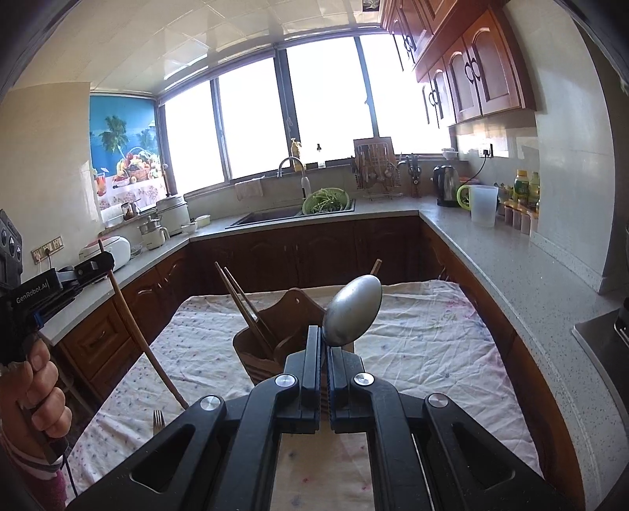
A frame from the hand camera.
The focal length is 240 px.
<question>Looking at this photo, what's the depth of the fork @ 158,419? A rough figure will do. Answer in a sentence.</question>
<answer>The fork @ 158,419 is at a depth of 12 inches.</answer>
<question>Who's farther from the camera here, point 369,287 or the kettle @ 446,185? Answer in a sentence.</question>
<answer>In this photo, of point 369,287 and the kettle @ 446,185, the more distant one is the kettle @ 446,185.</answer>
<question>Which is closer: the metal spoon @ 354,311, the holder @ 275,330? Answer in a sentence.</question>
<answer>For the metal spoon @ 354,311 versus the holder @ 275,330, closer to the camera is the metal spoon.</answer>
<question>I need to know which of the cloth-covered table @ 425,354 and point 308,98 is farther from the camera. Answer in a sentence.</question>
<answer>Comparing point 308,98 and the cloth-covered table @ 425,354, the more distant object is point 308,98.</answer>
